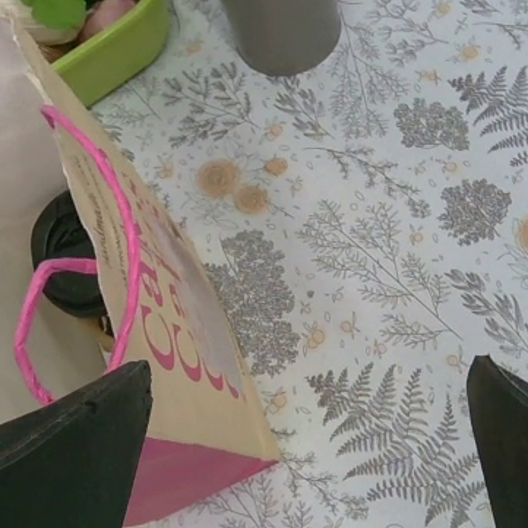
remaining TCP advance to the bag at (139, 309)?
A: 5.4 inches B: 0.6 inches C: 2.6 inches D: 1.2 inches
C
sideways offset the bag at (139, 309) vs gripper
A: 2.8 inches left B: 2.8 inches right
A
